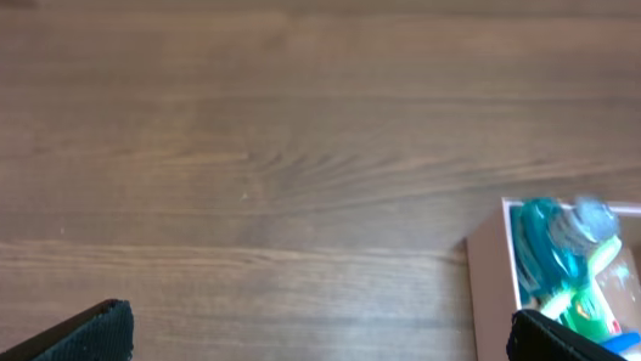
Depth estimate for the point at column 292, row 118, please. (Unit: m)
0.507
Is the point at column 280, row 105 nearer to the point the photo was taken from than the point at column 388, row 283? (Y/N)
N
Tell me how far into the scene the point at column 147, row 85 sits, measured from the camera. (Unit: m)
0.527
